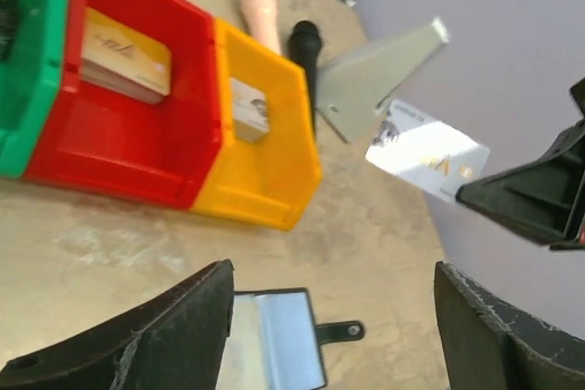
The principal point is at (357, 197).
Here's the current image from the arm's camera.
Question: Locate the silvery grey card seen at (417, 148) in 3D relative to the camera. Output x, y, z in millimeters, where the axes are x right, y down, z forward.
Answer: 45, -37, 339

